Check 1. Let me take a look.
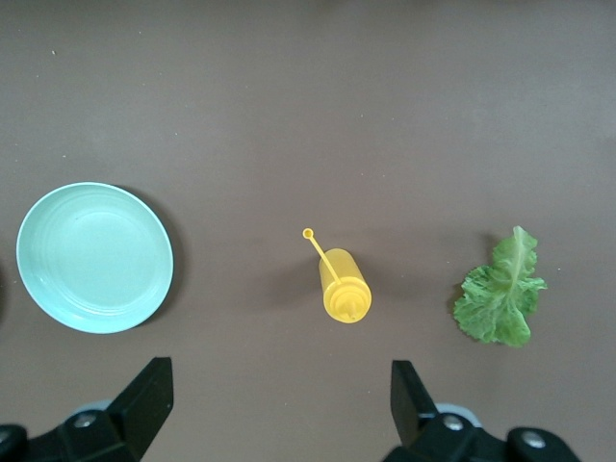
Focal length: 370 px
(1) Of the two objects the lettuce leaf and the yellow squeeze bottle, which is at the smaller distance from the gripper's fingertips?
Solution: the yellow squeeze bottle
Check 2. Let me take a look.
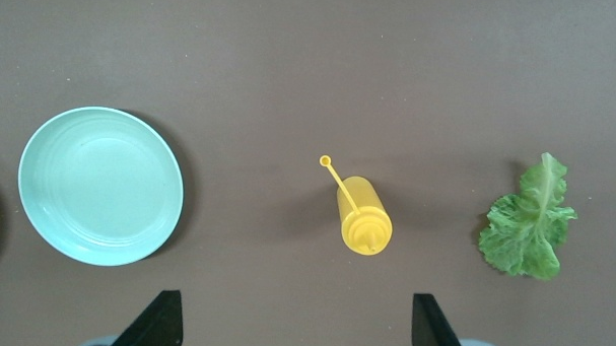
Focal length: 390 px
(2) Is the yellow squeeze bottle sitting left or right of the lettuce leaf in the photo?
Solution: left
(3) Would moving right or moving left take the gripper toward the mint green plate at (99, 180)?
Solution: left
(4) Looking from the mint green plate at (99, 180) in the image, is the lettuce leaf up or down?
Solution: down
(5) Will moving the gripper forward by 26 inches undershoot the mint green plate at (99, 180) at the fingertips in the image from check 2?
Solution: no
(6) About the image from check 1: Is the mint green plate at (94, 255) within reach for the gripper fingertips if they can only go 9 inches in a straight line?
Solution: no
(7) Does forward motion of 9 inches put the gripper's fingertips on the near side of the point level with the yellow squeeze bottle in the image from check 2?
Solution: no
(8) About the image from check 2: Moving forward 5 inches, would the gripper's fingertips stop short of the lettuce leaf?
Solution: yes
